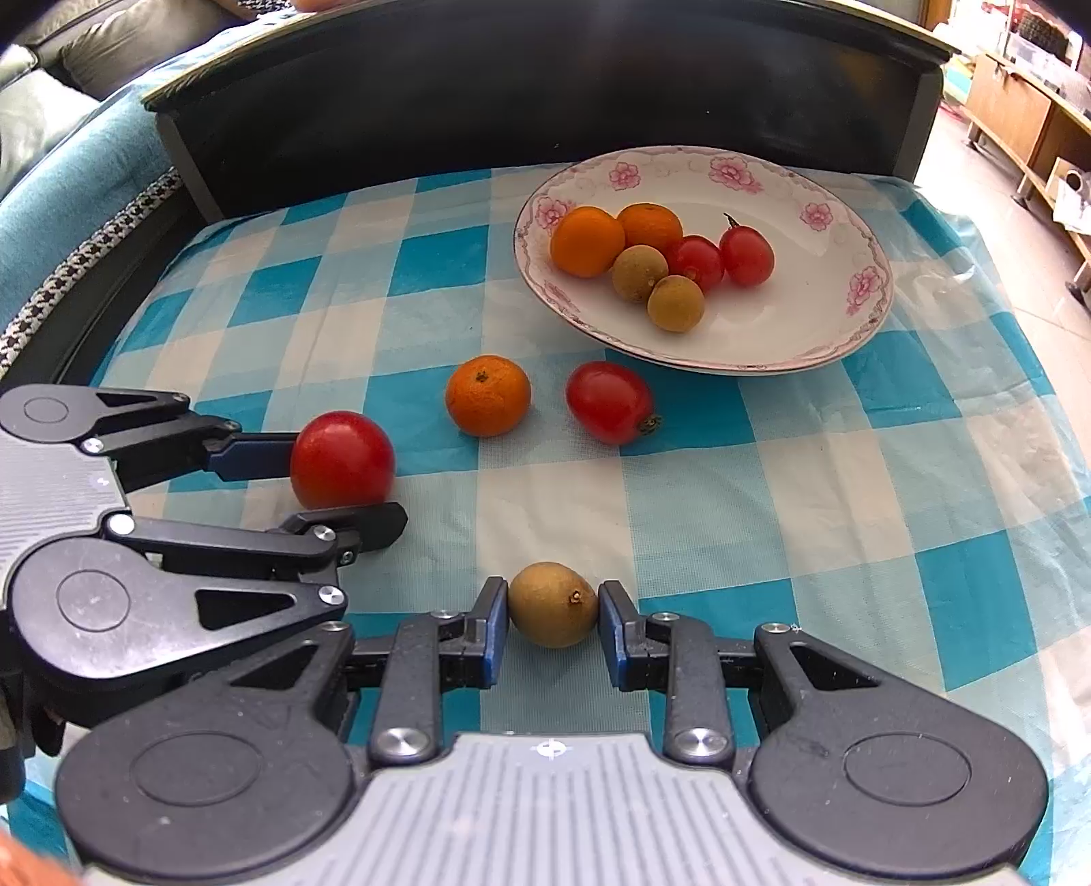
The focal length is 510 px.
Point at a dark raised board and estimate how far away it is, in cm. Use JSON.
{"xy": [546, 89], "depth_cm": 26.4}
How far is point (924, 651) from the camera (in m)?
0.143
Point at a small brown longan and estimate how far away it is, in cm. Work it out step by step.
Position in the image: (553, 604)
Opposite edges: (553, 562), (553, 649)
Size in pixels = 649 − 562 = 87 px
Real size ≈ 2.4 cm
Depth = focal length × real size / size in pixels = 510 × 2.4 / 87 = 14.1 cm
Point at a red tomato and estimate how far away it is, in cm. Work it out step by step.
Position in the image: (609, 403)
Opposite edges: (588, 363), (634, 440)
Size in pixels = √((634 − 588)² + (440 − 363)²) = 90 px
Real size ≈ 3.4 cm
Depth = focal length × real size / size in pixels = 510 × 3.4 / 90 = 19.3 cm
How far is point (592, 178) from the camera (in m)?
0.252
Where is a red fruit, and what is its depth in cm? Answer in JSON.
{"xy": [343, 459], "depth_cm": 16.7}
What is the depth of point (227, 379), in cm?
24.1
